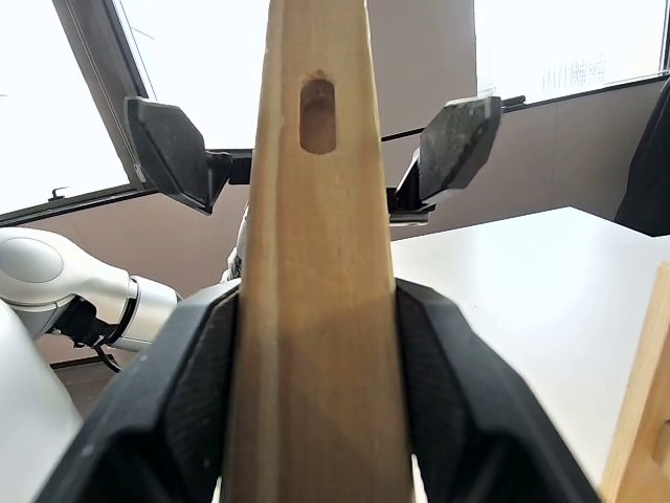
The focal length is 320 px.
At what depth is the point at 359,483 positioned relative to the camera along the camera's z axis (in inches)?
2.65

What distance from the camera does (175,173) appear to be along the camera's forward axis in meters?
0.126

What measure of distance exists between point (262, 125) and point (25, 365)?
0.275m

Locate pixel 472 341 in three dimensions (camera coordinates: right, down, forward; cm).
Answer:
(2.9, 1.4, 6.3)

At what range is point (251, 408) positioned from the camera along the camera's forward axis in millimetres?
72

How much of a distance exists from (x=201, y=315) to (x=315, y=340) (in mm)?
27

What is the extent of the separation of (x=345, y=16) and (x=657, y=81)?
5.890 ft

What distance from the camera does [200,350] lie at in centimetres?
6.3

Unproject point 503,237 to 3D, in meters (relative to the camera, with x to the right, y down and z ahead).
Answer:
(0.393, -0.072, 0.719)

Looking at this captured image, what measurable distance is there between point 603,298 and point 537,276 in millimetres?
100

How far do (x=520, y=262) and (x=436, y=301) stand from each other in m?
0.639

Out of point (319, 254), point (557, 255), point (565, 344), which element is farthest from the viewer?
point (557, 255)

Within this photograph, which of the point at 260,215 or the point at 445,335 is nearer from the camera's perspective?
the point at 445,335

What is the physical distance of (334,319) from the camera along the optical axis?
8.0 centimetres

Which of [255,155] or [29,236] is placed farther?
[29,236]

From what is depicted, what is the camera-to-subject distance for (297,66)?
109 millimetres

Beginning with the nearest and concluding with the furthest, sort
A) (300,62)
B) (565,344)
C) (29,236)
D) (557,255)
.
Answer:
(300,62), (29,236), (565,344), (557,255)

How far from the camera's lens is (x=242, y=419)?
0.233 feet

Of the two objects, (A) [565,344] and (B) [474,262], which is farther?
(B) [474,262]

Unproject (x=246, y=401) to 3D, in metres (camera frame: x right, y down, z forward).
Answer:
(-0.019, 0.030, 0.072)

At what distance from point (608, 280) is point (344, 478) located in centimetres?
63.5

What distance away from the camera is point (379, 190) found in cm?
9.3

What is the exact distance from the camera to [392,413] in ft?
0.235
